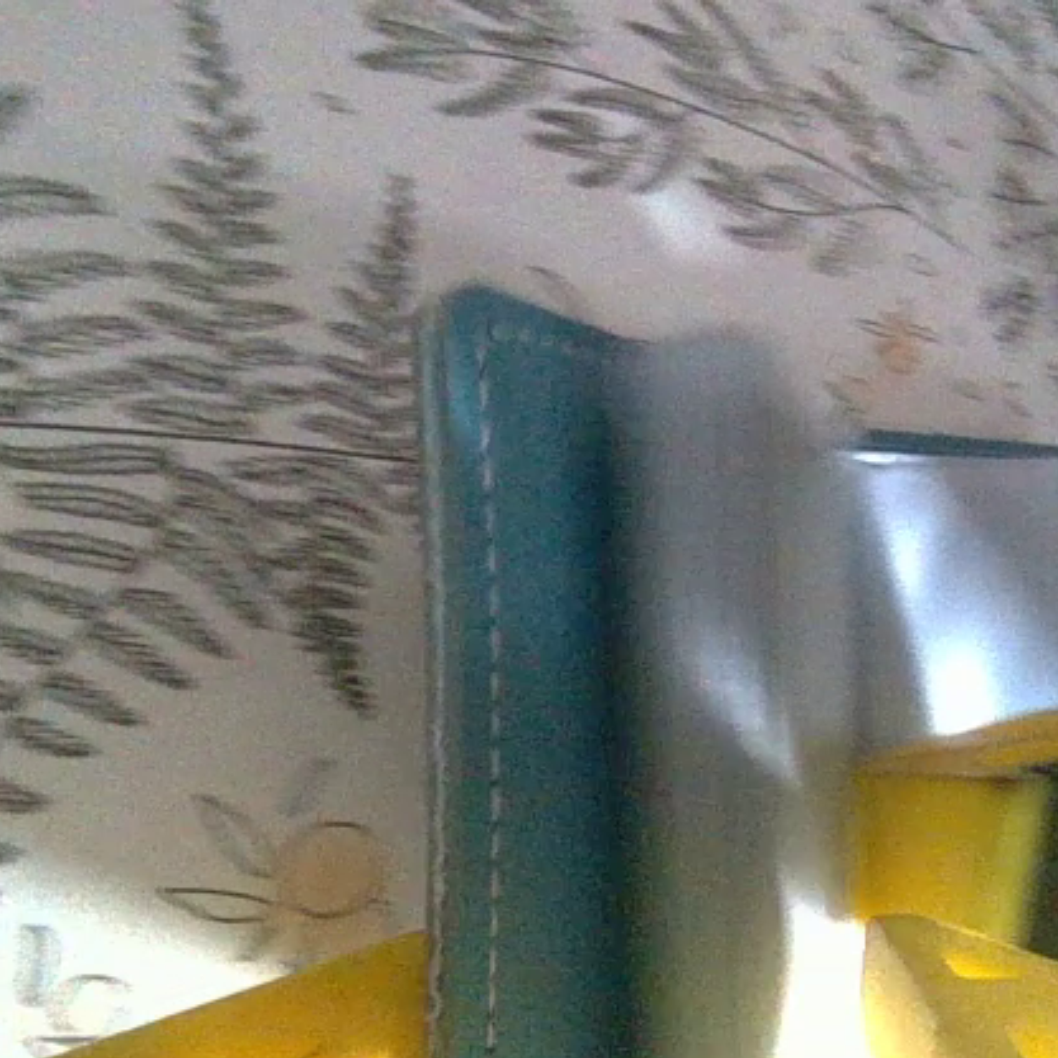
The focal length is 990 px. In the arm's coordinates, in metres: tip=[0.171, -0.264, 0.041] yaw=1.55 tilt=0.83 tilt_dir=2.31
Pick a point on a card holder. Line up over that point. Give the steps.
Card holder: at (521, 764)
Where the gripper would land: (581, 941)
Gap right in the picture ≈ -0.006 m
Gap up in the picture ≈ 0.019 m
Picture right, in the arm's axes = (cos(yaw), sin(yaw)) = (cos(1.55), sin(1.55)) = (0.021, 1.000)
Picture up, in the arm's axes = (-sin(yaw), cos(yaw)) = (-1.000, 0.021)
Move = gap right × picture right + gap up × picture up = -0.006 × (0.021, 1.000) + 0.019 × (-1.000, 0.021) = (-0.019, -0.006) m
New position = tip + move = (0.171, -0.264) + (-0.019, -0.006) = (0.152, -0.270) m
Length of the move = √((-0.019)² + (-0.006)²) = 0.01992 m
Lined up before the move (within 0.02 m)? 0.01992 < 0.02, so yes
